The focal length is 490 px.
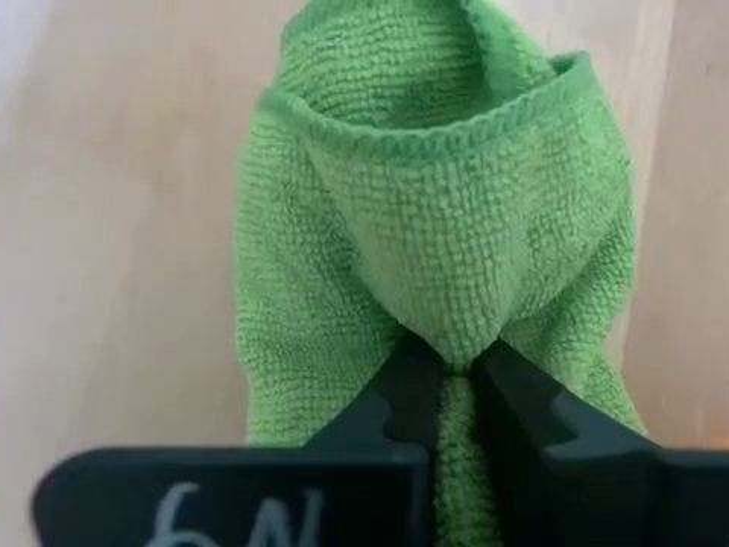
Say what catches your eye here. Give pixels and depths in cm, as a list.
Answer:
- green towel (451, 310): 8.9 cm

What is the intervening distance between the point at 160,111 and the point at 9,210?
48 mm

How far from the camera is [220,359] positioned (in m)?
0.133

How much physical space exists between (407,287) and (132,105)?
106 millimetres

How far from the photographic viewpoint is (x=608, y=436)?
0.059 metres

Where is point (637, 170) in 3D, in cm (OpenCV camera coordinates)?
(8.3, -3.1, 14.6)

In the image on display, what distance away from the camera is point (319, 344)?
10.6cm

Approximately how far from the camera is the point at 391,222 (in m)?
0.087

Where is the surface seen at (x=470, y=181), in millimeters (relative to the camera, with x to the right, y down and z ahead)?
(18, -16, 83)

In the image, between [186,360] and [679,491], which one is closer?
[679,491]

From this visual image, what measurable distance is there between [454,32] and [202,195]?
8.1cm

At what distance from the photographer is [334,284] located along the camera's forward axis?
0.331 ft

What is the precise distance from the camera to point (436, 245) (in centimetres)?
8.6

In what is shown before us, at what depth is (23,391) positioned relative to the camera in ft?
0.430

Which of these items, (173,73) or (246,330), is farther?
(173,73)

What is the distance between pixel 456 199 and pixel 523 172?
0.015 meters

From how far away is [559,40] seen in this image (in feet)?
0.503

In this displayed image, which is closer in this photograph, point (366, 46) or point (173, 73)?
point (366, 46)
